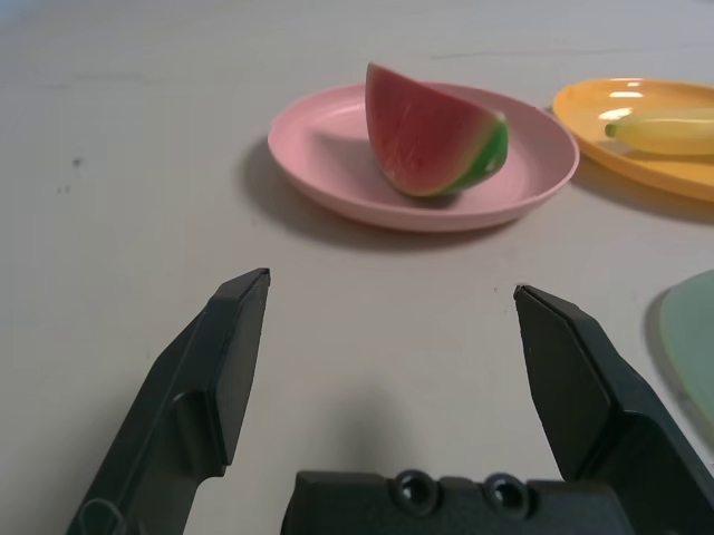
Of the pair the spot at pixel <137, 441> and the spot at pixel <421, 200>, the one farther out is the spot at pixel <421, 200>.
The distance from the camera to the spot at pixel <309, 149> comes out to 280 millimeters.
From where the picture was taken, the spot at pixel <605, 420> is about 80 millimeters away.
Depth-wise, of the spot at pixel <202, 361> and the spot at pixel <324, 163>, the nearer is the spot at pixel <202, 361>.
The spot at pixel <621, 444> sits 80 millimeters from the camera.
